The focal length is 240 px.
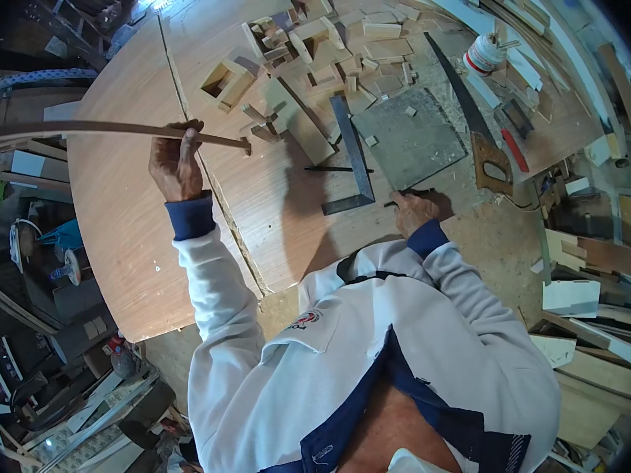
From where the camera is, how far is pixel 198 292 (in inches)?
12.44

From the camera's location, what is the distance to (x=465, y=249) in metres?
1.226

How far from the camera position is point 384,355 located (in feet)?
0.601

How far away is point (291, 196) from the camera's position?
0.543 metres

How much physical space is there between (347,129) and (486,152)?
328 mm

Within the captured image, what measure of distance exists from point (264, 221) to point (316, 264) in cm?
15.6

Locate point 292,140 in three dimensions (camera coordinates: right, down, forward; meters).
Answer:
(-0.051, -0.217, 0.518)

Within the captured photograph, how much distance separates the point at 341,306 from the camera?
31.9 centimetres

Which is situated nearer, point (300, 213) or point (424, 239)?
point (424, 239)

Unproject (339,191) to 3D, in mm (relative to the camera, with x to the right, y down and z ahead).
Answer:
(52, -99, 525)

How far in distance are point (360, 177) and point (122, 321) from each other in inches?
40.85

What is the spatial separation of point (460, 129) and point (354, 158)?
273mm

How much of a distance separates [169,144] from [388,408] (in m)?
0.385

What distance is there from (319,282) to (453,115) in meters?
0.487

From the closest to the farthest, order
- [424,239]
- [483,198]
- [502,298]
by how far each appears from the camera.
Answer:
[424,239] → [483,198] → [502,298]

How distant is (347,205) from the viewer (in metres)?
0.525

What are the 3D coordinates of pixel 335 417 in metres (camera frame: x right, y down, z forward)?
(0.015, 0.127, 0.136)

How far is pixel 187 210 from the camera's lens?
291 millimetres

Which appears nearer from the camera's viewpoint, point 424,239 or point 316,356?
point 316,356

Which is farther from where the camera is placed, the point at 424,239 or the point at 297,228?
the point at 297,228

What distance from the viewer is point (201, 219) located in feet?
1.005

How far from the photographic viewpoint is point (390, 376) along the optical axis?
6.53 inches

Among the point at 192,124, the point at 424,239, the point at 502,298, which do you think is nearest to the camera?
the point at 192,124
